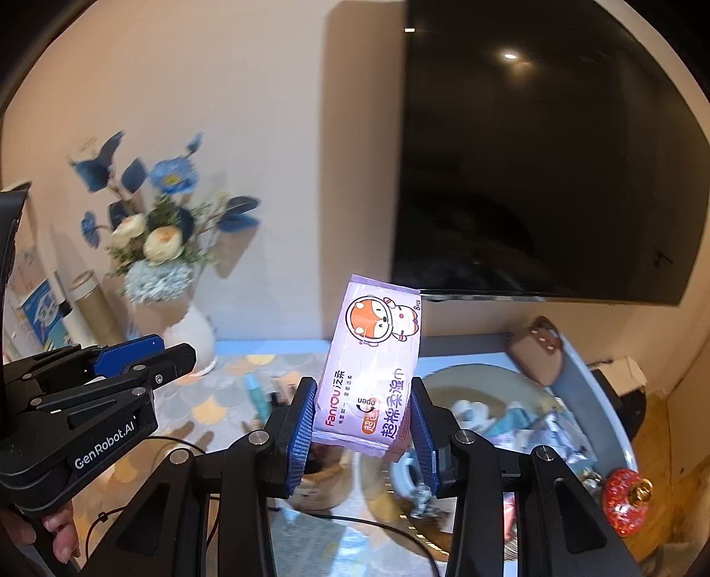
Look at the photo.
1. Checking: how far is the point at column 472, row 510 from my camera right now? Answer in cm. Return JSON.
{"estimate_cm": 4.7}
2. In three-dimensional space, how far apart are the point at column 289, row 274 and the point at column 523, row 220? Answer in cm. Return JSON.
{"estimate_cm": 34.6}
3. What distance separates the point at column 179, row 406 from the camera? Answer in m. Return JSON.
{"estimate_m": 0.353}
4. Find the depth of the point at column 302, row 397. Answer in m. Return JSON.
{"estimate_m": 0.099}
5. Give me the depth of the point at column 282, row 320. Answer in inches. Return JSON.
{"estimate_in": 18.8}
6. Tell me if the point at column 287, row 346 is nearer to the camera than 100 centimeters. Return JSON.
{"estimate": true}
